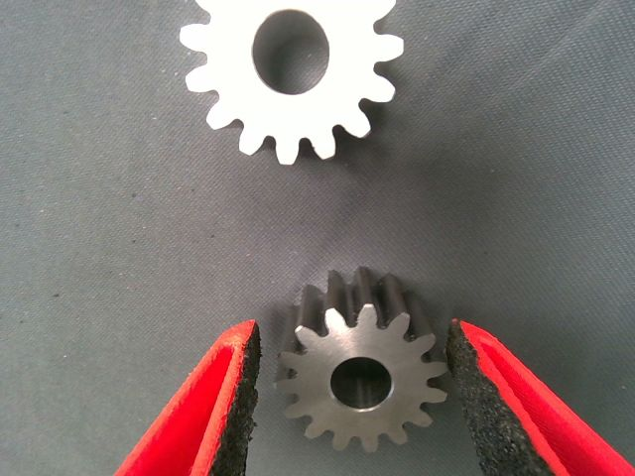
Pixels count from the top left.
- distance camera to point column 238, row 178: 10.4 centimetres.
- depth of the grey gear at column 362, row 381: 10.1 centimetres.
- range to point column 252, row 334: 9.1 centimetres.
- camera-nearest of point column 239, row 397 and point column 148, row 165: Point column 239, row 397.
- real distance point column 605, row 318 to the grey gear at column 362, row 381: 7.6 centimetres.
- estimated depth of point column 605, row 318: 11.3 centimetres.
